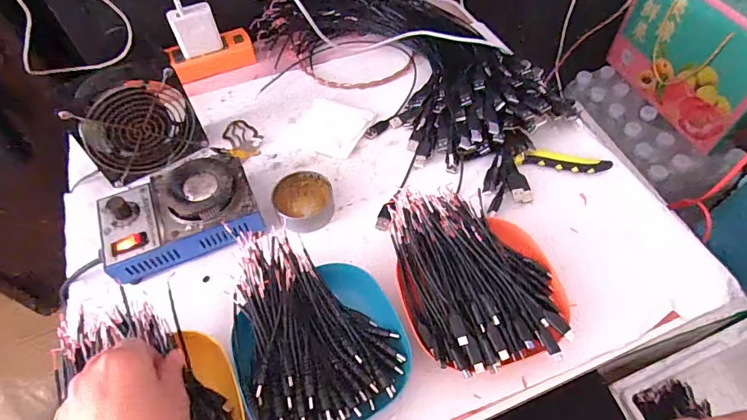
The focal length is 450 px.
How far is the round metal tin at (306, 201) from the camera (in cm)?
48.7
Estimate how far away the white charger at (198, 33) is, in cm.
60.2
